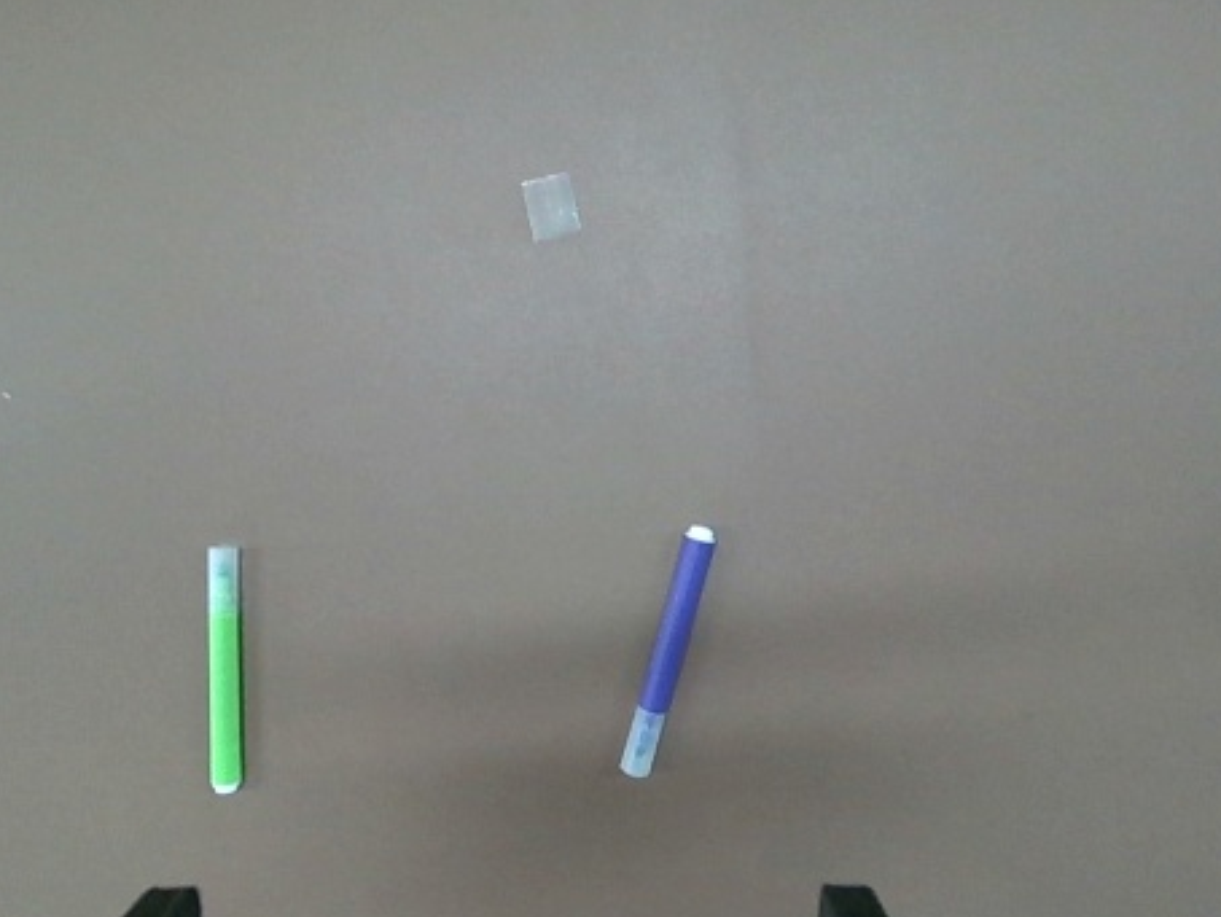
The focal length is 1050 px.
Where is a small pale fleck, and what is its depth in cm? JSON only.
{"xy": [549, 197], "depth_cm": 51.2}
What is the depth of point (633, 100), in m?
0.504
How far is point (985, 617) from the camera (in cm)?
51.6
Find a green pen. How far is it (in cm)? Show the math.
Location: (221, 557)
Edge pixels: (222, 547), (227, 791)
Size in pixels = √((227 - 222)² + (791 - 547)²) = 244 px
Actual size ≈ 13.1 cm
Depth = focal length · actual size / size in pixels = 1050 · 13.1 / 244 = 56.4 cm
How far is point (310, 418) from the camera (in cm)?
53.3
